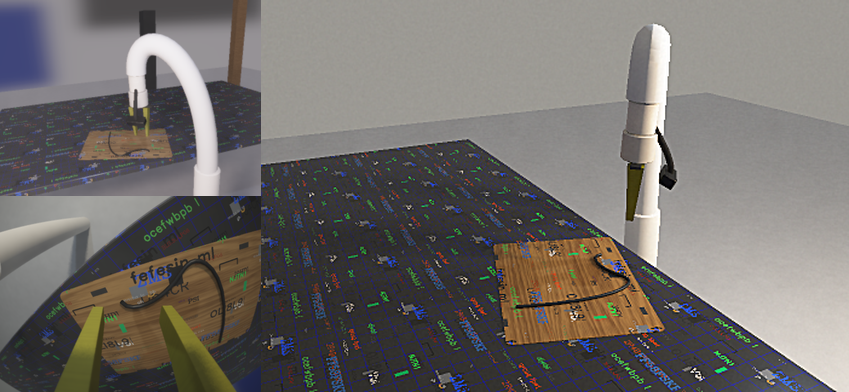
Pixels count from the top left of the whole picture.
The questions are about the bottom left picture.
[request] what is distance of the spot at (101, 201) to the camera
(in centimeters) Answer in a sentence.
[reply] The spot at (101, 201) sits 70.3 centimeters from the camera.
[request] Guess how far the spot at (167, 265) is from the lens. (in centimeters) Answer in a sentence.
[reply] The distance from the camera to the spot at (167, 265) is 19.5 centimeters.
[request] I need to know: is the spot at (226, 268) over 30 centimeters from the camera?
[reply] nope
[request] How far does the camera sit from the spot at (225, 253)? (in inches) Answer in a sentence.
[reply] Relative to the camera, the spot at (225, 253) sits at a depth of 7.4 inches.
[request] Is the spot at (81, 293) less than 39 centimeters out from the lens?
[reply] yep
